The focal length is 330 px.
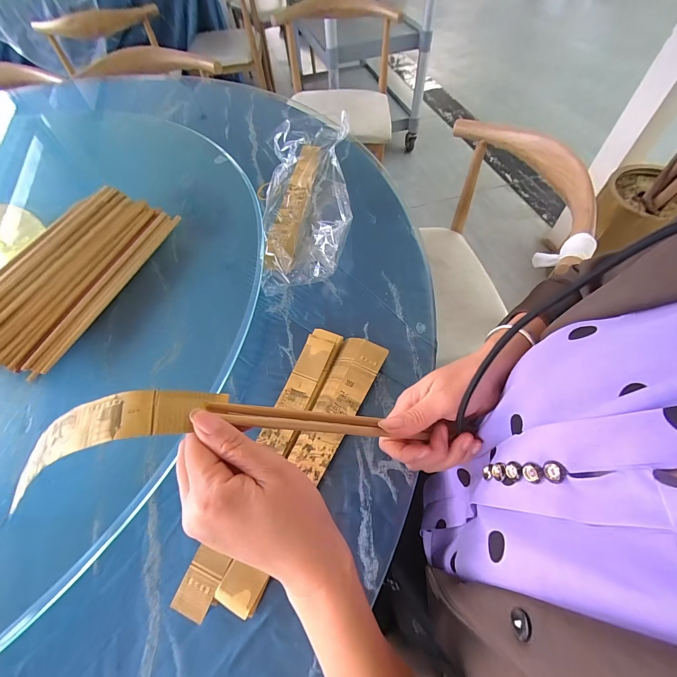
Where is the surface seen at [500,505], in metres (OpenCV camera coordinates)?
(0.105, 0.109, 0.215)

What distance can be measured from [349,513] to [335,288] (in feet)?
0.876

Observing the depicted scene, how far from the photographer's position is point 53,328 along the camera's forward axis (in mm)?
383

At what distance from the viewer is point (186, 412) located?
0.209 meters

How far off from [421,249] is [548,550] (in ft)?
1.256

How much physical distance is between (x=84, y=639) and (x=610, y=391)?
1.386 feet

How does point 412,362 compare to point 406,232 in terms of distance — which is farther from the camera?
point 406,232

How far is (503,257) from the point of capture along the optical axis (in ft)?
4.776

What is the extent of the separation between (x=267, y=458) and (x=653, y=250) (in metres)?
0.242

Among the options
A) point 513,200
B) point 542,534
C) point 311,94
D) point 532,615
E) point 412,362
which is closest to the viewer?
point 532,615

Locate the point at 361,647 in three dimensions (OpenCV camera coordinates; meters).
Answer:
(0.013, 0.180, 0.192)

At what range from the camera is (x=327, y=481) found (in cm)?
31.4

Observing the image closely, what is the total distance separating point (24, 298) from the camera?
377 millimetres

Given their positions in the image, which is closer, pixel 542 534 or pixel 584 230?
pixel 542 534

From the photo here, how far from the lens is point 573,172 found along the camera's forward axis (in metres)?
0.608

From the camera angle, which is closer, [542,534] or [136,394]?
[542,534]

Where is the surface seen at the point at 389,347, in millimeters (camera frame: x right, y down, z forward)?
(61, 10, 392)

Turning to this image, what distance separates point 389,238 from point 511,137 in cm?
45.7

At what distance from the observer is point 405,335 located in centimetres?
39.8

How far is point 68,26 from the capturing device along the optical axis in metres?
1.280

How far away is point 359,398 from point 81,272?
15.05 inches

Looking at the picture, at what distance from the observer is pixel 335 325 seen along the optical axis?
0.412 meters

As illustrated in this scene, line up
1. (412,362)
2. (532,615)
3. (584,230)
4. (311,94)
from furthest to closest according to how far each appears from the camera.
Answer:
(311,94) → (584,230) → (412,362) → (532,615)
